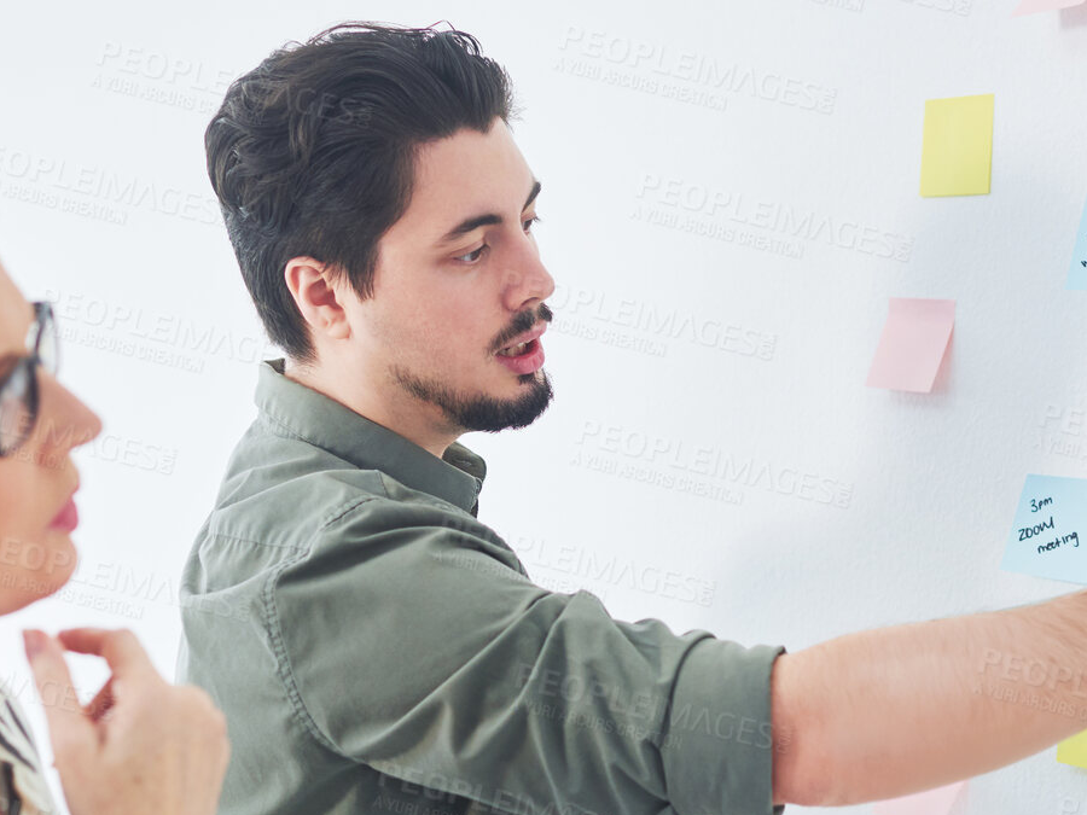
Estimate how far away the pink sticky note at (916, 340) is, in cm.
117.0
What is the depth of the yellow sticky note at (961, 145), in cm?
114.0
